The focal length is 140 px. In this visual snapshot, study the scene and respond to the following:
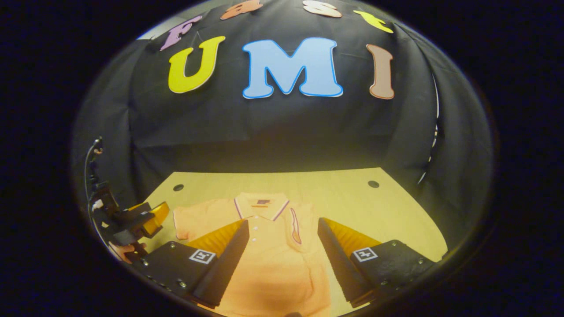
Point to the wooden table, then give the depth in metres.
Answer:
(352,198), 0.429 metres

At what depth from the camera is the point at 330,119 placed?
47.7 centimetres

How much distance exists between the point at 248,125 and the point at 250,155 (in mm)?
136

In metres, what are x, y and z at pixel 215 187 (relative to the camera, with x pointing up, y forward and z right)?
(-0.110, 0.498, -0.258)

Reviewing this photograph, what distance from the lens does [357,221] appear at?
13.06 inches

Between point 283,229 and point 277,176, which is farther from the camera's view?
point 277,176

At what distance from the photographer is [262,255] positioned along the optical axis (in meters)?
0.25

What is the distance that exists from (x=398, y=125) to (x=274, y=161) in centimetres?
62.0

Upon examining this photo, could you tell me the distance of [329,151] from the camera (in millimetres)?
556

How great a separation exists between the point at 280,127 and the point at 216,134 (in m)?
0.25

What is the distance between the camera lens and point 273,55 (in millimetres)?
358

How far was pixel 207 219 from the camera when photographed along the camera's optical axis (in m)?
0.34

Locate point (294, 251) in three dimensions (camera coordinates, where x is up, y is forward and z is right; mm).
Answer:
(-232, 262, 29)

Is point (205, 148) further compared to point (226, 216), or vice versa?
point (205, 148)

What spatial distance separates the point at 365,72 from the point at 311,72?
0.725ft

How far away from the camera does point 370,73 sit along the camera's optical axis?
356mm

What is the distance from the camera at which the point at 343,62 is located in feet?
1.14

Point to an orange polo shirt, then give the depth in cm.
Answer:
[273, 251], 26.6 cm
